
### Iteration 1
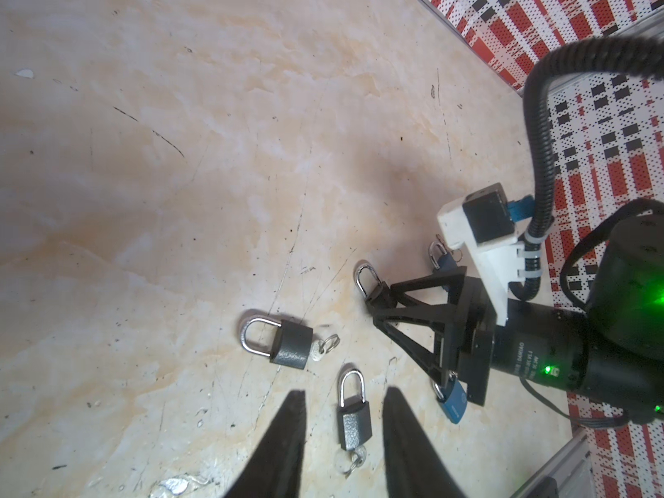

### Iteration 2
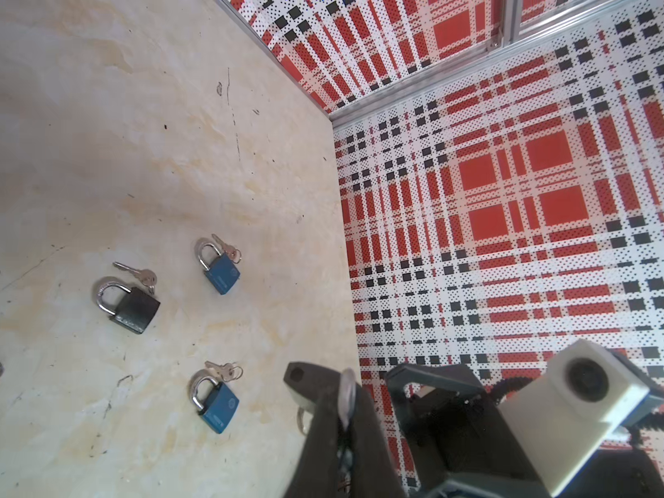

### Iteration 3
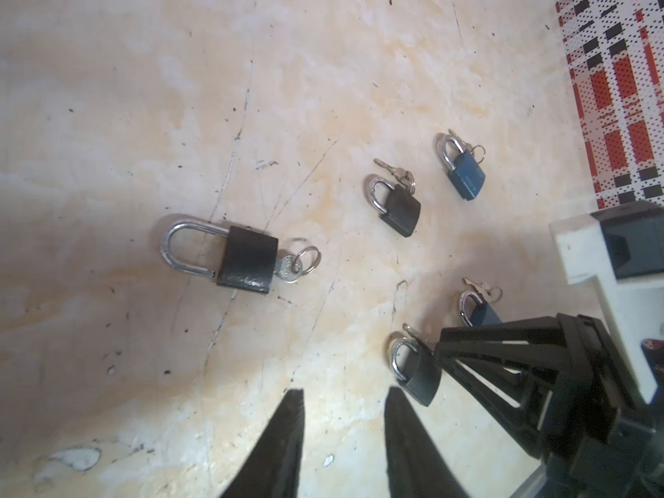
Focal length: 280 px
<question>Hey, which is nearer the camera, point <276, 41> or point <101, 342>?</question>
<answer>Point <101, 342>.</answer>
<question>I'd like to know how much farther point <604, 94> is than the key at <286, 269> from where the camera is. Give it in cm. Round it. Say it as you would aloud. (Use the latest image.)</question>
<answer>Thirty-three centimetres.</answer>
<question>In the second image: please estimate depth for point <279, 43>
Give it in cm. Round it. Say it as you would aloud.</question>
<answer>Sixty centimetres.</answer>
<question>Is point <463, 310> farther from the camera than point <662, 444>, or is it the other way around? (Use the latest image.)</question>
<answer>Point <463, 310>.</answer>
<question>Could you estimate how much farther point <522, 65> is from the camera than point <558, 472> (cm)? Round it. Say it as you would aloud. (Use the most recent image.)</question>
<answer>Twenty-five centimetres.</answer>
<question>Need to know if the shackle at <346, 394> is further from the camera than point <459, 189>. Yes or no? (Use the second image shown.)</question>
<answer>No.</answer>
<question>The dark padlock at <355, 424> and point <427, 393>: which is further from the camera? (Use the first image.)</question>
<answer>Point <427, 393>.</answer>
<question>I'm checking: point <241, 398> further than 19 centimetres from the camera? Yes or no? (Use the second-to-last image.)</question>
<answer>Yes.</answer>
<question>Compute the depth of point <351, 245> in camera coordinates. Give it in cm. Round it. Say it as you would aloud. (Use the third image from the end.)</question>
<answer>Twenty-nine centimetres.</answer>
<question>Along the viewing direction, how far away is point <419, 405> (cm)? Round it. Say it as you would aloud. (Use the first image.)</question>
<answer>Thirty-one centimetres.</answer>
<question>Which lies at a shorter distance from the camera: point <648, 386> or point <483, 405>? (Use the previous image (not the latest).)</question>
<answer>Point <648, 386>.</answer>
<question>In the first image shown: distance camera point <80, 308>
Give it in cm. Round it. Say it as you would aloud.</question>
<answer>Seventeen centimetres.</answer>
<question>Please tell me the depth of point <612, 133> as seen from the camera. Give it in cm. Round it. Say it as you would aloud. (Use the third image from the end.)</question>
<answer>Fifty-seven centimetres.</answer>
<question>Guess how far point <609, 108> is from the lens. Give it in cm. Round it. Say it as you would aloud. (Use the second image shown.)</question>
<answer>Fifty-three centimetres.</answer>
